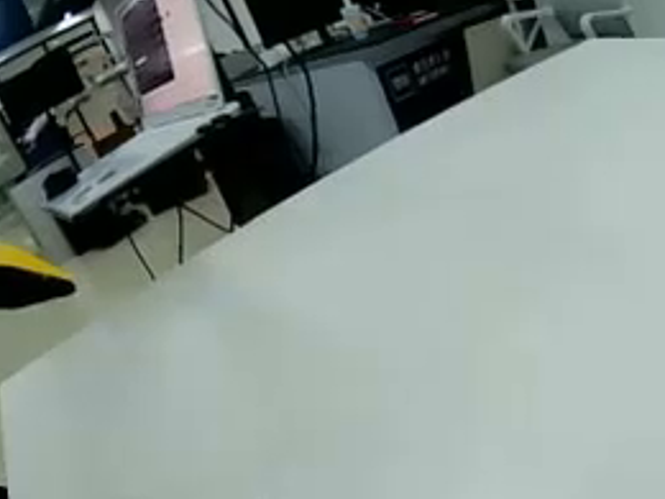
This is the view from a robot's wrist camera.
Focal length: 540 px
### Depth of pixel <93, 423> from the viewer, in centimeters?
Seen from the camera, pixel <93, 423> lies at a depth of 35.7 centimetres.

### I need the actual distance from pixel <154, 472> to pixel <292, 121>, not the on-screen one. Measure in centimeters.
The Euclidean distance from pixel <154, 472> to pixel <292, 121> measures 237.8 centimetres.

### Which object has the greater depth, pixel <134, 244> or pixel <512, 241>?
Between pixel <512, 241> and pixel <134, 244>, the one that lies farther from the camera is pixel <134, 244>.

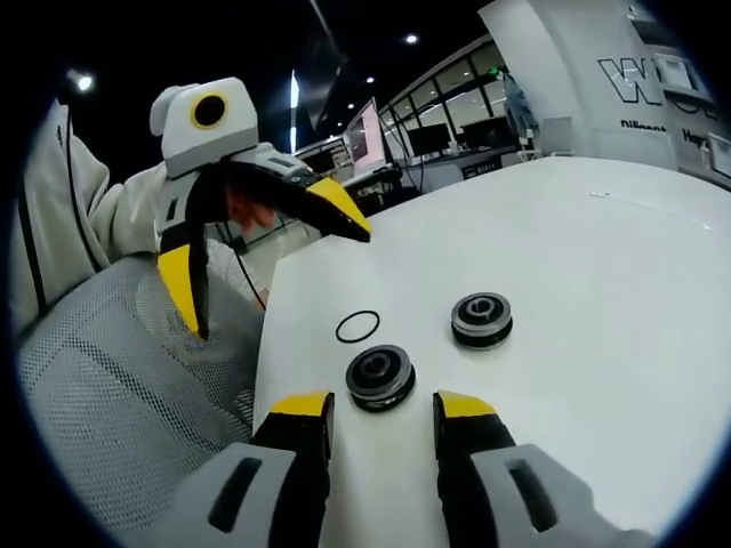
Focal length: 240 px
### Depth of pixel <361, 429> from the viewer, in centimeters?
Seen from the camera, pixel <361, 429> lies at a depth of 12.1 centimetres.

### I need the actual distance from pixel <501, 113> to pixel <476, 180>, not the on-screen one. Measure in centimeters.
The Euclidean distance from pixel <501, 113> to pixel <476, 180> measures 323.1 centimetres.

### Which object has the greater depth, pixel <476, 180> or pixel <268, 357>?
Between pixel <268, 357> and pixel <476, 180>, the one that lies farther from the camera is pixel <476, 180>.

